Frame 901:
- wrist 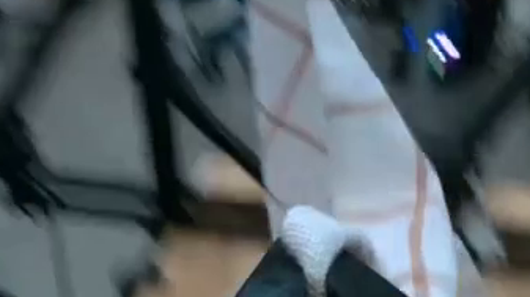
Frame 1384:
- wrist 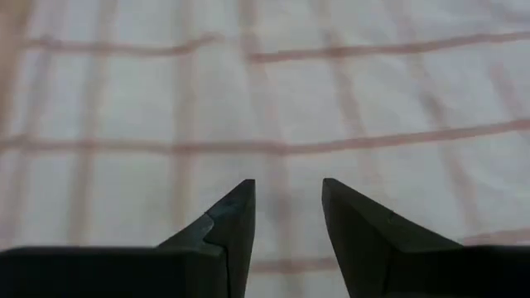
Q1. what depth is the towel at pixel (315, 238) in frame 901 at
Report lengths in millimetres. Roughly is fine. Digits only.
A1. 95

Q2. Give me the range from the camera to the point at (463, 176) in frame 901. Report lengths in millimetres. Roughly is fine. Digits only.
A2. 591

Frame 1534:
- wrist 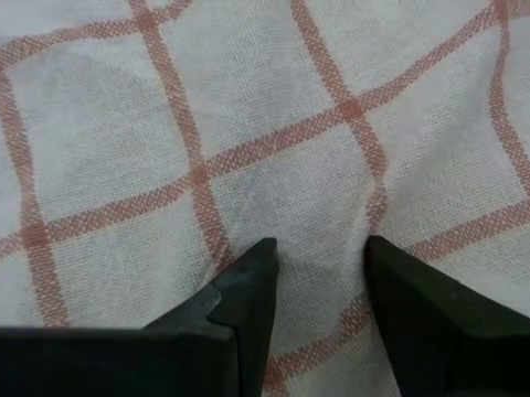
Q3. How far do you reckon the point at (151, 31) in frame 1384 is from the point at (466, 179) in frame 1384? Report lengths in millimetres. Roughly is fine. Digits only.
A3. 220

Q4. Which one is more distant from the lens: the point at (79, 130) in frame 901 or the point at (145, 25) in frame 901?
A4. point at (79, 130) in frame 901

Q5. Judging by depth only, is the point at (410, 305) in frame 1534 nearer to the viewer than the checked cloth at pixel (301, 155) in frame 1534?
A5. yes

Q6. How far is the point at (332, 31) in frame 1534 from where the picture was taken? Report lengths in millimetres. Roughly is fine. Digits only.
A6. 116

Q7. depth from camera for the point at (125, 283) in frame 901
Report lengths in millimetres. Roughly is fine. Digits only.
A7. 651

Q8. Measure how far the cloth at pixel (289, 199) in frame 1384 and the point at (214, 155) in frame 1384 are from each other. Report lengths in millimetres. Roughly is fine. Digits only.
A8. 50

